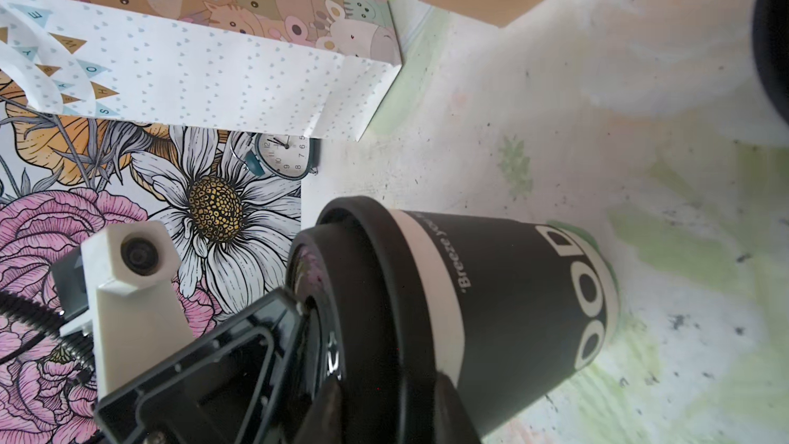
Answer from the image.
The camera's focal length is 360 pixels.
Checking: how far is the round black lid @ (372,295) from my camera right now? 9.9 cm
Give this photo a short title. Gripper at a takeaway cup
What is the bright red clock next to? The clock isn't bright red; it has a pale face and a dark teal-grey case, and it's next to the patterned bag.
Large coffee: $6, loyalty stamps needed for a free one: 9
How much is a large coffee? A large coffee costs $6.
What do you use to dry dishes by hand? A tea towel
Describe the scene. A dark paper cup with pale lettering lies in view close to a black gripper, on a pale surface with green smudges. A bag with cartoon animals and a small clock are nearby. A bold floral pattern fills one side, behind a white camera-like part.
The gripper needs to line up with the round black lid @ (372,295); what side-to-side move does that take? 0.5 cm to the left
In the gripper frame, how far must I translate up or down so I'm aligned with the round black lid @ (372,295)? 1.8 cm up
